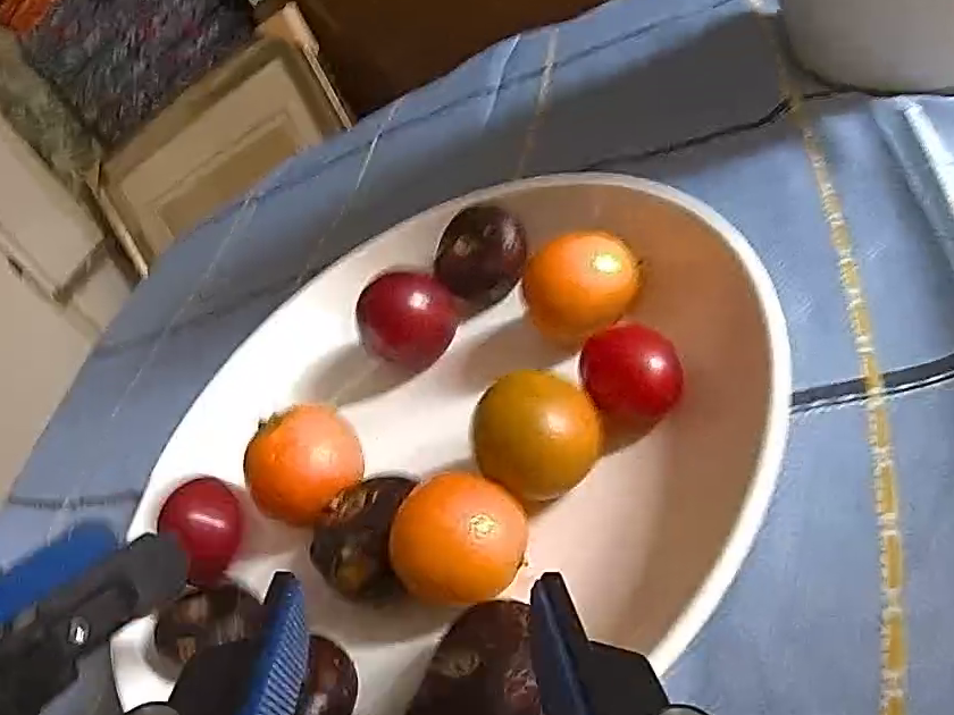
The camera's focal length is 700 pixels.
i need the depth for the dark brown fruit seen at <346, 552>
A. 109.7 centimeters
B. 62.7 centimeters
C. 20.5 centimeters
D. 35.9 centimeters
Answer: C
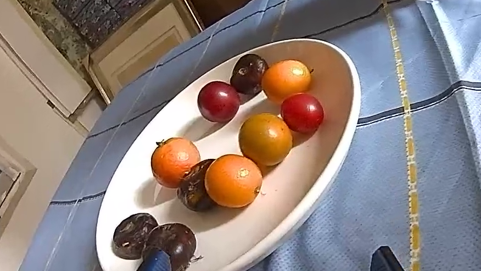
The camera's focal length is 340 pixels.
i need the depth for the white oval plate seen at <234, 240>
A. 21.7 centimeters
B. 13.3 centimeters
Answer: A
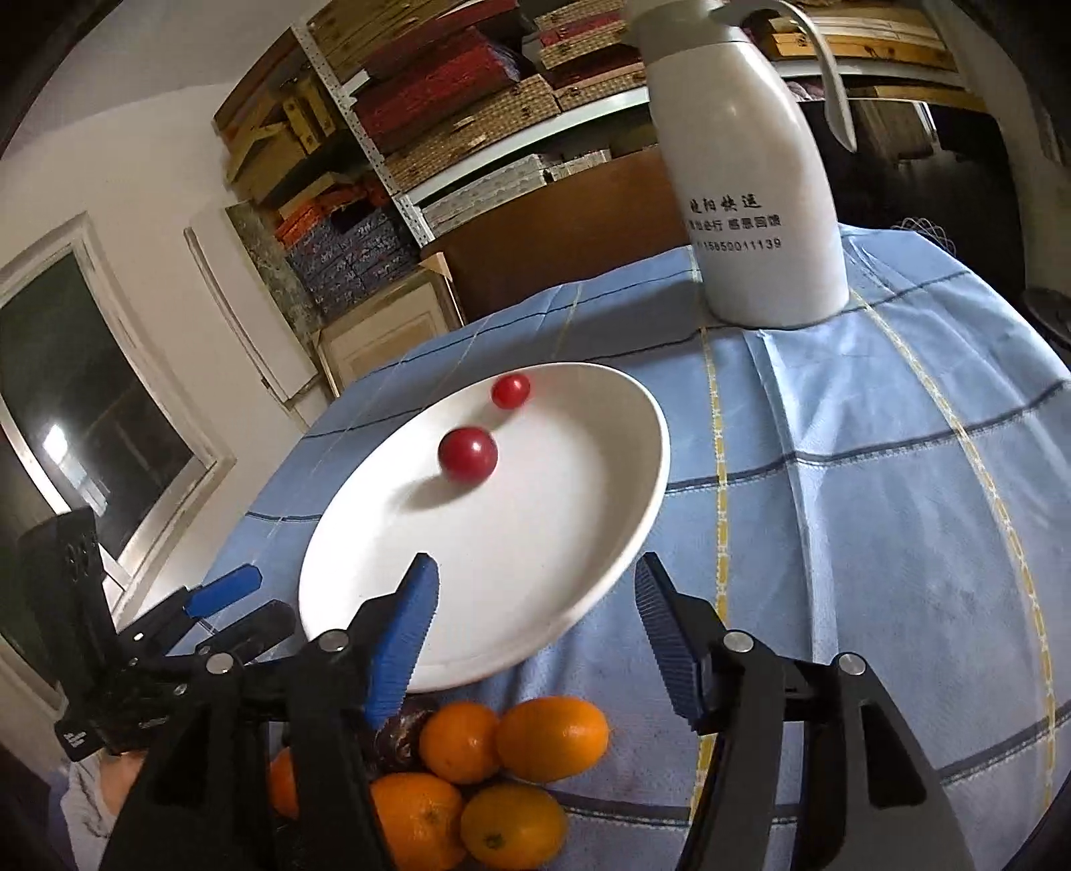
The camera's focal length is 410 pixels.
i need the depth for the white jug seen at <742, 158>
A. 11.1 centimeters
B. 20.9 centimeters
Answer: B
